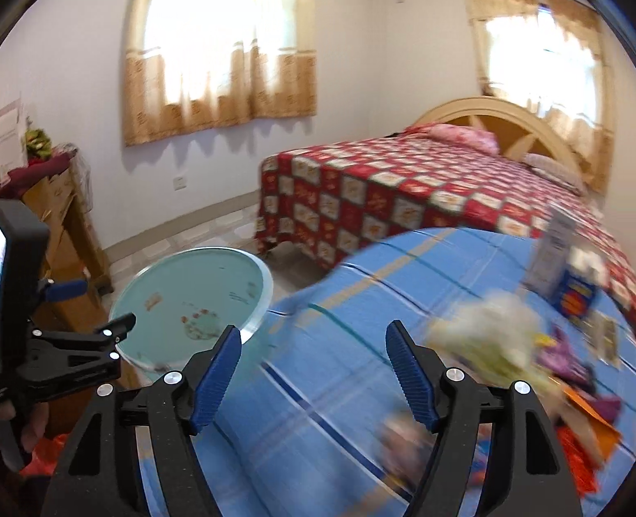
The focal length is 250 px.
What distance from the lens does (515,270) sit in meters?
0.311

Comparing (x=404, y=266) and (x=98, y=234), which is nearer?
(x=404, y=266)

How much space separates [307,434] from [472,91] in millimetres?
2733

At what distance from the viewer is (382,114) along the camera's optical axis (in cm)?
247.0

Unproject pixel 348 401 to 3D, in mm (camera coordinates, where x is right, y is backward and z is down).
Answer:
(23, -164, 104)

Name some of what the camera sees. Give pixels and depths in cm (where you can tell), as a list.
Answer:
- blue box [577,296]
- red bag [47,456]
- blue cover [355,321]: 23.1 cm

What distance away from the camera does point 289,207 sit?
1061 millimetres

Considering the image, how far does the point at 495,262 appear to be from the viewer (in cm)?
32.3

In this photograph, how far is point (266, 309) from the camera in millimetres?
256

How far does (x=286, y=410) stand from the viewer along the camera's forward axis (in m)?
0.158

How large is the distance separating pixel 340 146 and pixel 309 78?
112.3 centimetres

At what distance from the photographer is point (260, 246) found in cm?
132.5

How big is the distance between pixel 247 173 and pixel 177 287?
1.676m

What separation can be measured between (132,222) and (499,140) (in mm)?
3028

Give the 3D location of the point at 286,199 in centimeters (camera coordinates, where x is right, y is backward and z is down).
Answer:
(-13.5, -105.7, -24.9)

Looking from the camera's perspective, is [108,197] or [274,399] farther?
[108,197]

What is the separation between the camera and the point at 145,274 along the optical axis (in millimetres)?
313

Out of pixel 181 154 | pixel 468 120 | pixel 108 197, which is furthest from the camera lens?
pixel 468 120
